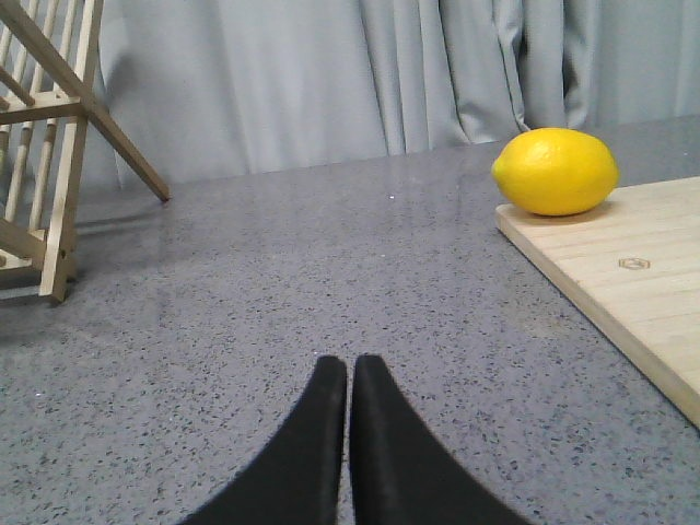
Prompt: Is the camera closer to pixel [301, 318] than to the wooden rack at pixel [49, 153]? (Y/N)
Response: Y

Prompt: Is the camera closer to pixel [453, 443] than to pixel [338, 115]? (Y/N)
Response: Y

Prompt: Is the camera closer to pixel [633, 88] than to pixel [81, 160]? (Y/N)
Response: N

Prompt: Is the camera closer to pixel [475, 387] than to pixel [520, 200]? (Y/N)
Response: Y

Prompt: How much distance lies between pixel [301, 318] and pixel [81, 160], point to point? In meters, please.
Response: Around 0.275 metres

